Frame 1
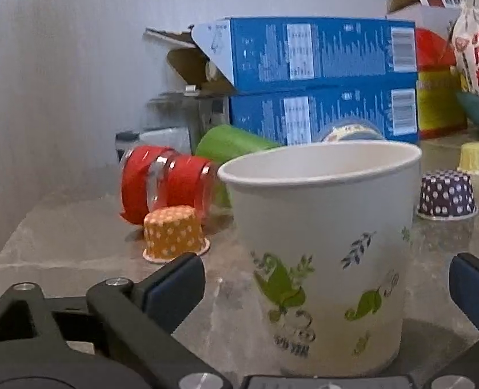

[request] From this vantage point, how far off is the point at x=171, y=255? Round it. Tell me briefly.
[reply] Somewhere near 28 centimeters.
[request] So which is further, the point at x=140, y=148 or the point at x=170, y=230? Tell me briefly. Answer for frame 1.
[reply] I think the point at x=140, y=148.
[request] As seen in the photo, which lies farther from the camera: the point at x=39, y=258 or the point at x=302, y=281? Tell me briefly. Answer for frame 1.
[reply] I think the point at x=39, y=258.
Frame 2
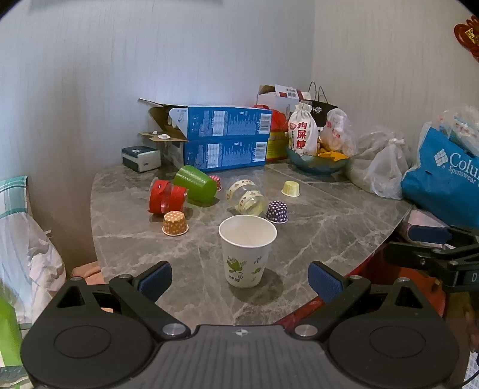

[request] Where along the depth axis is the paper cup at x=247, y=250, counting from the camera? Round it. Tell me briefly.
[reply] The camera is 24 centimeters from the paper cup at x=247, y=250.
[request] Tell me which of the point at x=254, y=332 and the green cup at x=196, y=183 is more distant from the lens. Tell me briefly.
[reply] The green cup at x=196, y=183 lies farther out.
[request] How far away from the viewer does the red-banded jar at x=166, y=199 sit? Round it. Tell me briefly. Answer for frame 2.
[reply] 40 centimeters, roughly.
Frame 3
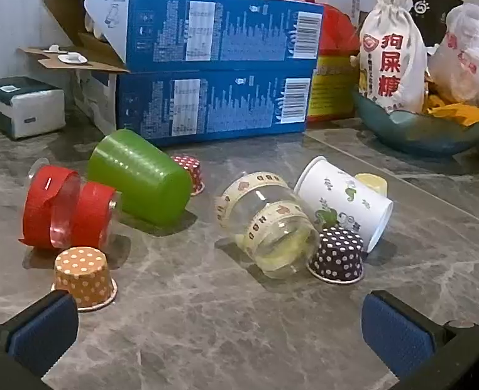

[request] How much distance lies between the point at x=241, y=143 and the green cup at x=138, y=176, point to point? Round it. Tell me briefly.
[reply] approx 27 centimeters
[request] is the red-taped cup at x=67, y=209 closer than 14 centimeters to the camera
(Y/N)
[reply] N
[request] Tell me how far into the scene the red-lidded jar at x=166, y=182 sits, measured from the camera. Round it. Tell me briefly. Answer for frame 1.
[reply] Somewhere near 33 centimeters.
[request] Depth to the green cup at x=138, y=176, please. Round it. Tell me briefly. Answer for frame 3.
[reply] 40 centimeters, roughly.
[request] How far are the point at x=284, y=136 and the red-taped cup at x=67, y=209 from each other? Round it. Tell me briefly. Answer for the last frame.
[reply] Somewhere around 42 centimeters.
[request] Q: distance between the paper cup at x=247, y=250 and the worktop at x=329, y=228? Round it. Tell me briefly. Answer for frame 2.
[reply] Just about 26 centimeters.
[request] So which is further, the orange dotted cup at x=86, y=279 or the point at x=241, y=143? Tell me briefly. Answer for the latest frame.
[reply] The point at x=241, y=143, by depth.
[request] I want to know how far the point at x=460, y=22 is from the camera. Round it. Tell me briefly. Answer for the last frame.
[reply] 60 centimeters or so.
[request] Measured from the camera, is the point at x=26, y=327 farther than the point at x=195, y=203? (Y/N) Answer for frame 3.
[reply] N
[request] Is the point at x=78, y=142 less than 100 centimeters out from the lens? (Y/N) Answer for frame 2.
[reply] Y
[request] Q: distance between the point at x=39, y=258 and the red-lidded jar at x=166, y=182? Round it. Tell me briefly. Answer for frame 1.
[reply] Somewhere around 12 centimeters.
